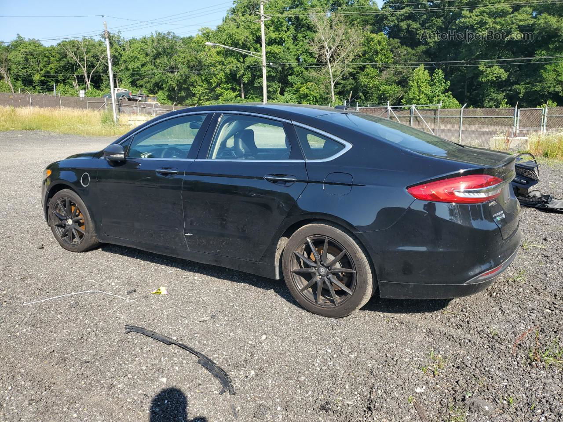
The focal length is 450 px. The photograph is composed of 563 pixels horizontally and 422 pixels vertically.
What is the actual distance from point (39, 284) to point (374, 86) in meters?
63.3

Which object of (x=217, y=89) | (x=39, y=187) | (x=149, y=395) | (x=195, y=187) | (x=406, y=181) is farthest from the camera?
(x=217, y=89)

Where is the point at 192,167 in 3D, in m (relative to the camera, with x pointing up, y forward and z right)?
(0.39, 4.05, -0.80)

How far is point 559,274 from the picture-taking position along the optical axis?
4.18 metres

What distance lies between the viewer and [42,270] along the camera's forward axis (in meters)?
4.64

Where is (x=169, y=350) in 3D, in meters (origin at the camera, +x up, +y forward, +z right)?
(-0.96, 3.10, -0.77)

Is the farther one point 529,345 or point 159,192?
point 159,192

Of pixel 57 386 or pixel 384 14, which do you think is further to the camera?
pixel 384 14

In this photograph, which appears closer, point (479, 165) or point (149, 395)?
point (149, 395)

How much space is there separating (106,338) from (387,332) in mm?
2052

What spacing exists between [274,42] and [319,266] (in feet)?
217

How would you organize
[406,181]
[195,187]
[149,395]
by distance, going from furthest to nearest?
1. [195,187]
2. [406,181]
3. [149,395]

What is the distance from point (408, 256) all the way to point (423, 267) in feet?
0.41

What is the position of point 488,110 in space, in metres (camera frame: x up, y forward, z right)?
(5.61, 25.09, 11.59)

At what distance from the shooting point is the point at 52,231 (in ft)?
18.1

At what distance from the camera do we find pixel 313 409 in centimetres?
249

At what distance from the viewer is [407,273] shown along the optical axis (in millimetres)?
3154

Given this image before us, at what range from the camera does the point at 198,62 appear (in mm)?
78000

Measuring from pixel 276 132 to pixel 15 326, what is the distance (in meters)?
2.56

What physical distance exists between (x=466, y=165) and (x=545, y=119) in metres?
21.9

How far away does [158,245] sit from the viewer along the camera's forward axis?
435 centimetres

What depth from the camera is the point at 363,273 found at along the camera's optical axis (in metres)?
3.28

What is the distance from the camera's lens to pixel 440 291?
3146 mm
